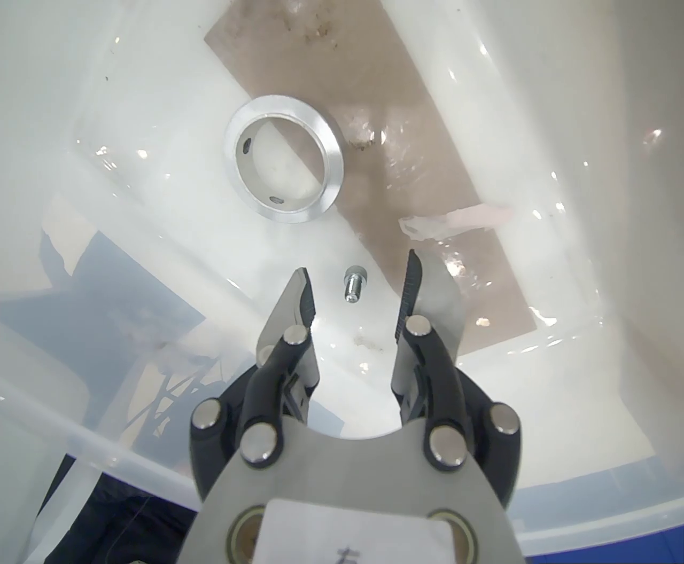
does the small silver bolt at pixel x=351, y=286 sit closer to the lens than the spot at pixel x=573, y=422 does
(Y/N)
Y
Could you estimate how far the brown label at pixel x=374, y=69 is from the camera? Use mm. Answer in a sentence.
From the lens, the brown label at pixel x=374, y=69 is about 95 mm away.
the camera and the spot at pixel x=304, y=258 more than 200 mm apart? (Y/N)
N
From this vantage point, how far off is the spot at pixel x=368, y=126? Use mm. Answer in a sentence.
Looking through the camera, the spot at pixel x=368, y=126 is about 106 mm away.
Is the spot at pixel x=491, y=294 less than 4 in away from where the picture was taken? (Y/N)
N
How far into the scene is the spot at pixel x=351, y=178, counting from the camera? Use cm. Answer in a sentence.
The z-distance from the camera to the spot at pixel x=351, y=178 is 11.9 cm.
